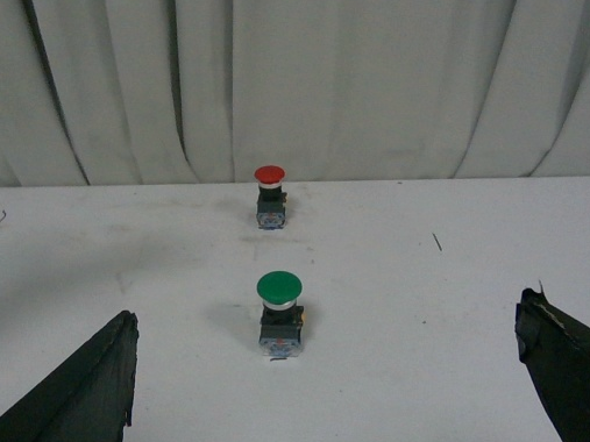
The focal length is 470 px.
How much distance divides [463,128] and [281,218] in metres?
0.29

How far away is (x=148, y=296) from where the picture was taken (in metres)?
0.49

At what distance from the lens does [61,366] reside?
7.8 cm

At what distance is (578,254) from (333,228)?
287 millimetres

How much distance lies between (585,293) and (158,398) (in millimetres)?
438

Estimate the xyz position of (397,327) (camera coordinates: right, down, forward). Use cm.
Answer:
(9.8, 10.2, 45.4)

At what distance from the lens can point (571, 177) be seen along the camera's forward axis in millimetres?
710

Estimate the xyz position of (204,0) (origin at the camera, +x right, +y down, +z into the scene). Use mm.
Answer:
(-106, -257, 526)

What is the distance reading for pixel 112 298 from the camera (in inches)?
19.19

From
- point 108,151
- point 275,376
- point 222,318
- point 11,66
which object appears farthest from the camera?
point 108,151

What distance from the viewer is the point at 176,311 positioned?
471 mm

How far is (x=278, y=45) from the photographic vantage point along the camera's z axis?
565 mm

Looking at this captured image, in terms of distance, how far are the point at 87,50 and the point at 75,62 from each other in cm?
2.3

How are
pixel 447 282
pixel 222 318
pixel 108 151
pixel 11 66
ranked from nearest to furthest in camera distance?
pixel 222 318 → pixel 447 282 → pixel 11 66 → pixel 108 151

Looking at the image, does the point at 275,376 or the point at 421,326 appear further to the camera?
the point at 421,326

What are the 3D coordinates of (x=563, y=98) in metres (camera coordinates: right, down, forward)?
(0.353, -0.162, 0.619)

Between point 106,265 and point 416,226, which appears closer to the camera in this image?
point 106,265

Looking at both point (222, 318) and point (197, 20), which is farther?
point (197, 20)

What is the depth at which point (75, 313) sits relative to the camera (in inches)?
18.38

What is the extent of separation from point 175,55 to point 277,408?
0.43 meters

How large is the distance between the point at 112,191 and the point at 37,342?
300 millimetres

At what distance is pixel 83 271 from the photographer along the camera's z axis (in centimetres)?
52.5

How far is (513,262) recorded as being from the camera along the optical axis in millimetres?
542
